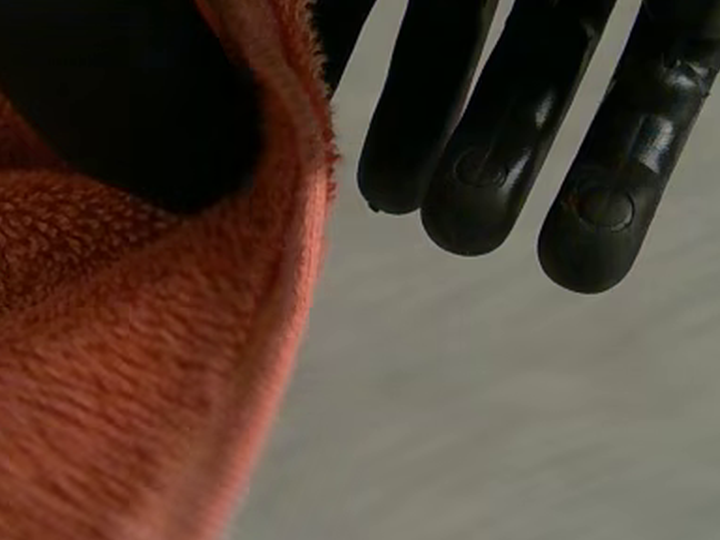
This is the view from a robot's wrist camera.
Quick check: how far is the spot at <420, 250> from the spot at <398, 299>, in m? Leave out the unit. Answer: 0.040
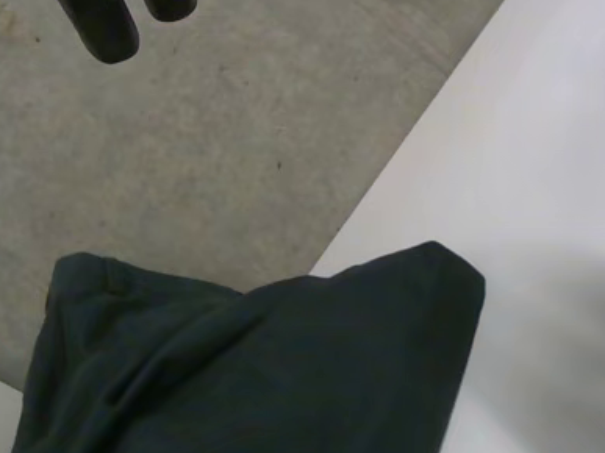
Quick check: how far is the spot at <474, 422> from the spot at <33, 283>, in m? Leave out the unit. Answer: 0.527
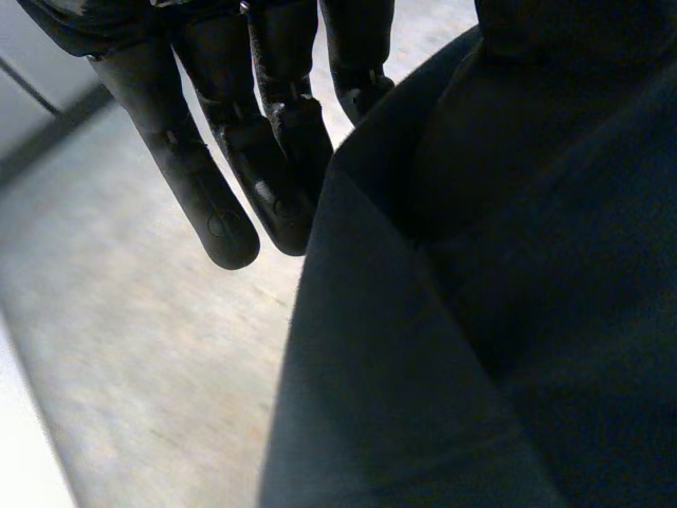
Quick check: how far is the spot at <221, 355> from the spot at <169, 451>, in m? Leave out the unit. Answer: 0.161
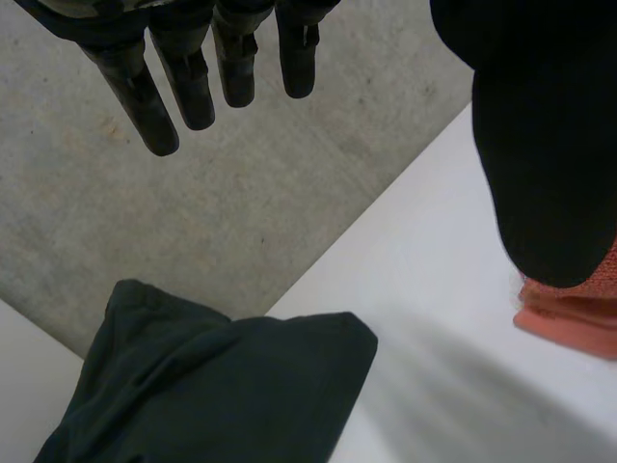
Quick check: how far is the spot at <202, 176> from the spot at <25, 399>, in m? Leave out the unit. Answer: 0.406
